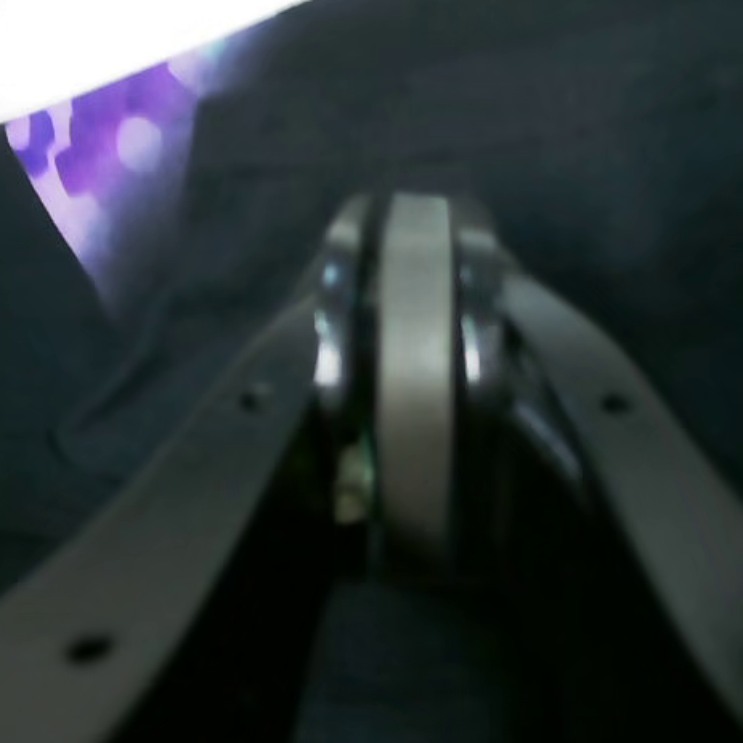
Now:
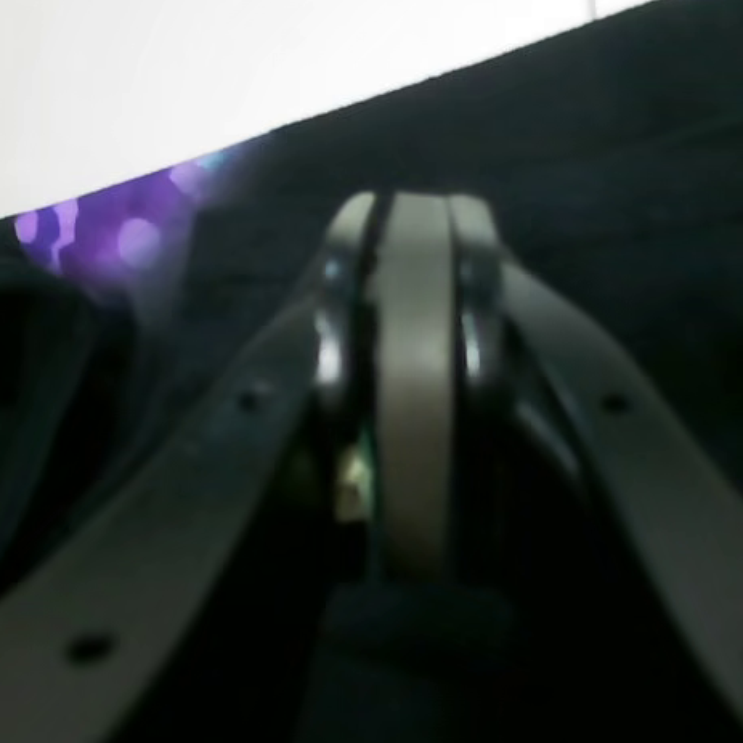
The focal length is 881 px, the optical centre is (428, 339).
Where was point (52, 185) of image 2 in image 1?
[21, 107]
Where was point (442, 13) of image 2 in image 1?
out of view
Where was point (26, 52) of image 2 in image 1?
out of view
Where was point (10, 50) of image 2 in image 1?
out of view
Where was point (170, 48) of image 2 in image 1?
out of view
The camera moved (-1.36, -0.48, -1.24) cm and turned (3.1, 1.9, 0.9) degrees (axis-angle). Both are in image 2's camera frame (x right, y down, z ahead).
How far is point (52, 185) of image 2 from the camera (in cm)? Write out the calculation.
Match in image 1: (21, 107)
Lens distortion: small
Corrected for the turn = (21, 107) rotated by (-3.1, -1.9, -0.9) degrees = (-13, 161)
Disparity in x = -13 - 52 = -65 px
Pixels from centre = -13 - 428 = -441 px
Depth = (focal length * move right - pixels from centre * move ahead) / disparity = (881 * (-1.36) - (-441) * (-1.24)) / (-65) = (-1198.16 - 546.84) / (-65) = -1745 / (-65) = 26.8 cm
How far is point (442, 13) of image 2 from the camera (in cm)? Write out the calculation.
Match in image 1: out of view, so can't triangulate
Depth ~ 21.2 cm
